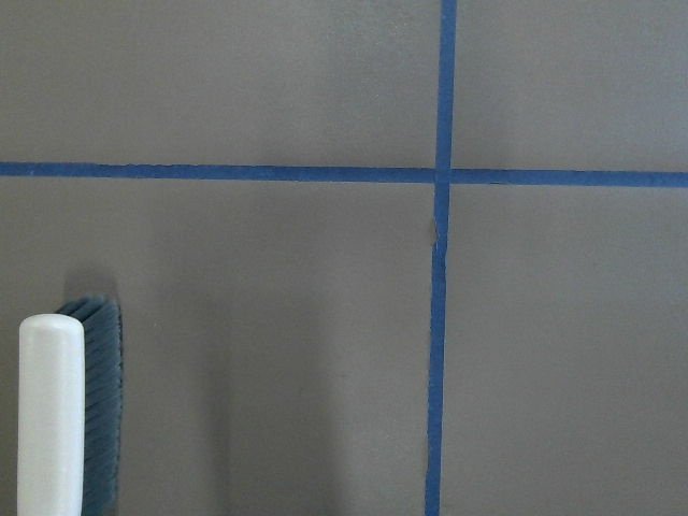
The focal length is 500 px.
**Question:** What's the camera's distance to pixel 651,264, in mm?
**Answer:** around 329 mm

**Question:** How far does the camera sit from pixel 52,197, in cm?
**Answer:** around 35.3 cm

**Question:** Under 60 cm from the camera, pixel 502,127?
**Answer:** yep

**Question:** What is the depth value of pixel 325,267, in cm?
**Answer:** around 34.2 cm

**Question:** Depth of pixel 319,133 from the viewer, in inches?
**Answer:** around 13.4 in

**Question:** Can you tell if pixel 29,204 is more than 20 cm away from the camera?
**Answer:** yep

